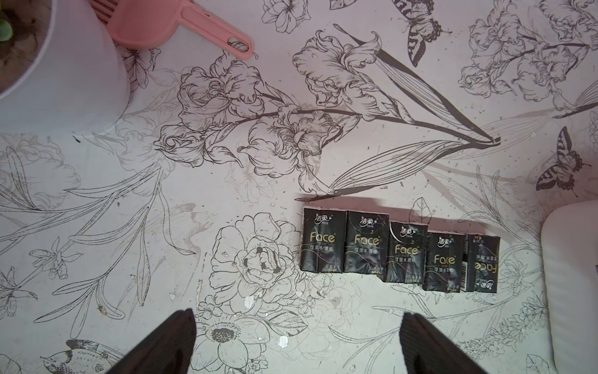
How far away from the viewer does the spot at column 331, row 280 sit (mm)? Around 266 mm
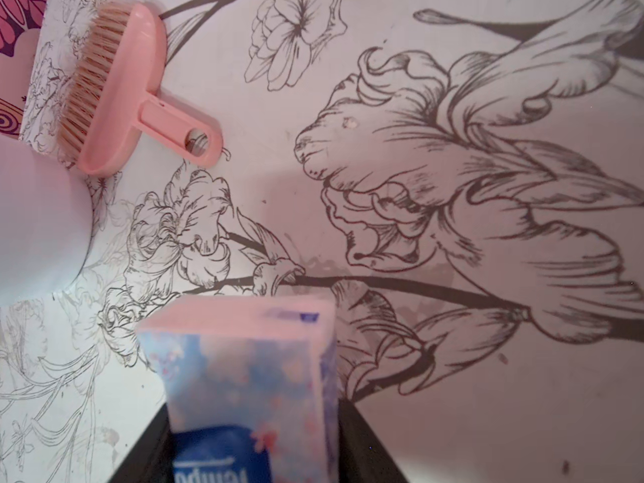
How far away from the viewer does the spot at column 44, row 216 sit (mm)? Around 177 mm
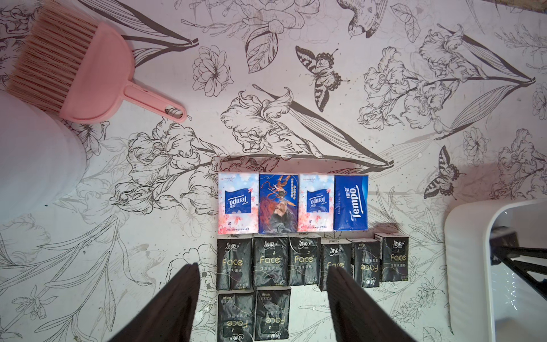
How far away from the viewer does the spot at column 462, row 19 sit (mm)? Around 329 mm
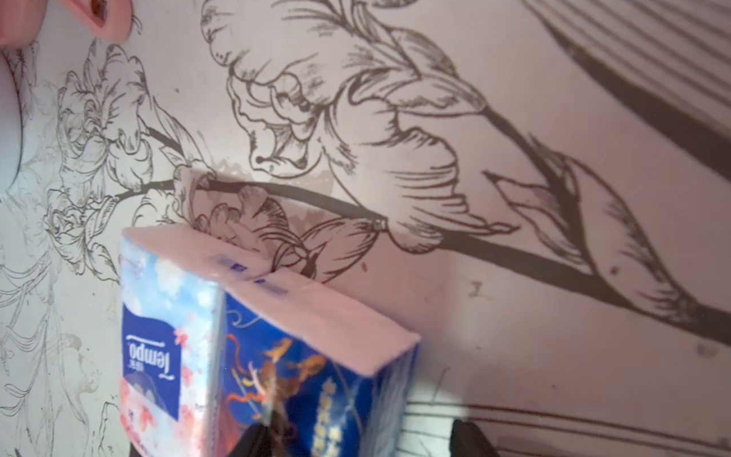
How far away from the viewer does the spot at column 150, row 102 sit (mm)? Around 160 mm
